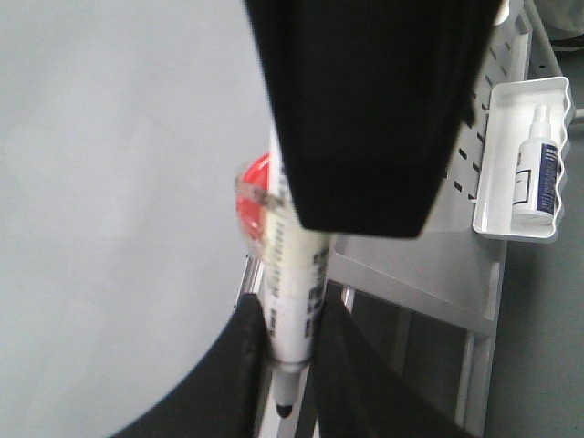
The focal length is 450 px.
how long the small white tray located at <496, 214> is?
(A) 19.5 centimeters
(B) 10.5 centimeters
(A)
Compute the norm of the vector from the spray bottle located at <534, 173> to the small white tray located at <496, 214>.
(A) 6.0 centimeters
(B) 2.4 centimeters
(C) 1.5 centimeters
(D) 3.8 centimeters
(A)
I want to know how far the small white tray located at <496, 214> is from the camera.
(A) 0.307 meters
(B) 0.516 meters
(B)
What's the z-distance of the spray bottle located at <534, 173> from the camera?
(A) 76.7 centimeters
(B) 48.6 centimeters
(B)
